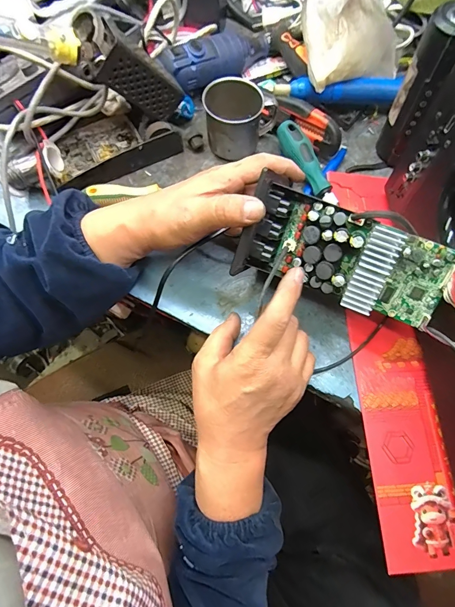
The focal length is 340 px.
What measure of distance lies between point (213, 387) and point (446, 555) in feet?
0.845

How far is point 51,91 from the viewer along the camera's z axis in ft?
1.243

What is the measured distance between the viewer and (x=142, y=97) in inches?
15.08

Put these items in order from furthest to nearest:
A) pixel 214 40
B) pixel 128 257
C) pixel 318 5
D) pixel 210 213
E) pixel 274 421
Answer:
pixel 214 40 > pixel 318 5 > pixel 128 257 > pixel 274 421 > pixel 210 213

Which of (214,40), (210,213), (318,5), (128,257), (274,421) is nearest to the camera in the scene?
(210,213)

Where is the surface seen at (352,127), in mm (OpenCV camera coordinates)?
(171, -238, 464)

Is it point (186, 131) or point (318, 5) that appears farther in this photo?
point (186, 131)

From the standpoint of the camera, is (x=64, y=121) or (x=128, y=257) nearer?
(x=128, y=257)

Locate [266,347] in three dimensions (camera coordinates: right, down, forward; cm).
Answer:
(3.2, 3.6, 27.0)

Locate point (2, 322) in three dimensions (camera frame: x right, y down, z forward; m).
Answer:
(-0.218, 0.020, 0.344)

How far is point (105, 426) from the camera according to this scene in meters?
0.384

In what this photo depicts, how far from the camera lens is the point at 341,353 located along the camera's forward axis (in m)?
0.349

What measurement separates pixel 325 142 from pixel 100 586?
46.9 cm

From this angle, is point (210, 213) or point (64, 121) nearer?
point (210, 213)

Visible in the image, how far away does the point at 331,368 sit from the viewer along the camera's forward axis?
344 mm

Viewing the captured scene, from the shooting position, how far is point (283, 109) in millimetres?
424

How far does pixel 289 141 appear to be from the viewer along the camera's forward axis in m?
0.408

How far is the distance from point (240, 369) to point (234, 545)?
15.4 cm

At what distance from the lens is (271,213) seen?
0.291m

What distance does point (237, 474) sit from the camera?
295 mm

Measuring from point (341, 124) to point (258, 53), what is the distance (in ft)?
0.506

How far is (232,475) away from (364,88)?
0.474 meters

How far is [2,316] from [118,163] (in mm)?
211
